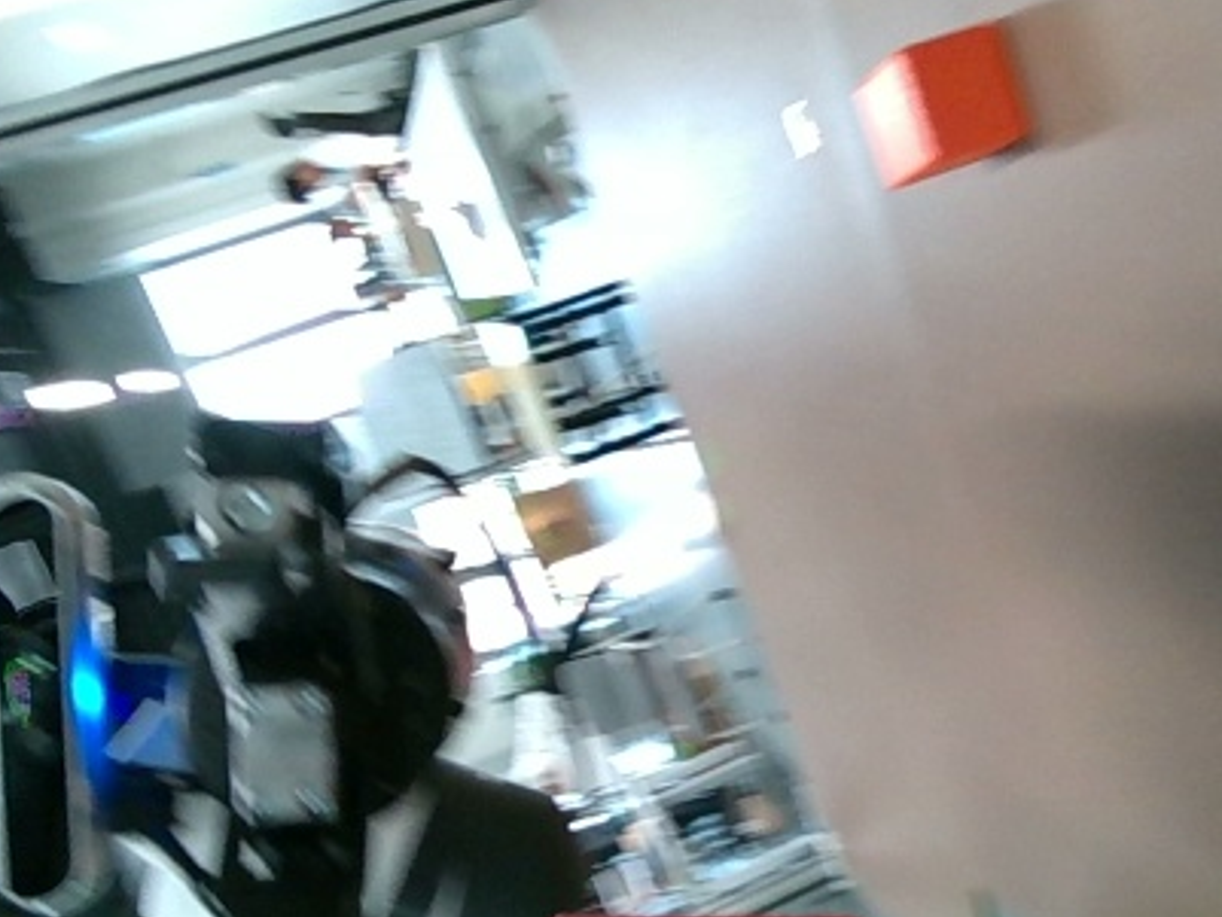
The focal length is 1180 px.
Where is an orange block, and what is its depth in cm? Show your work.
Position in the image: (943, 108)
Edge pixels: (868, 129), (1015, 79)
Size in pixels = √((1015 - 868)² + (129 - 79)²) = 155 px
True size ≈ 6.5 cm
Depth = focal length · true size / size in pixels = 1180 · 6.5 / 155 = 49.5 cm
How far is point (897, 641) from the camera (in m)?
0.938
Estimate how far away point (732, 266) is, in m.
0.957
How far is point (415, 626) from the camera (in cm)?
30.0
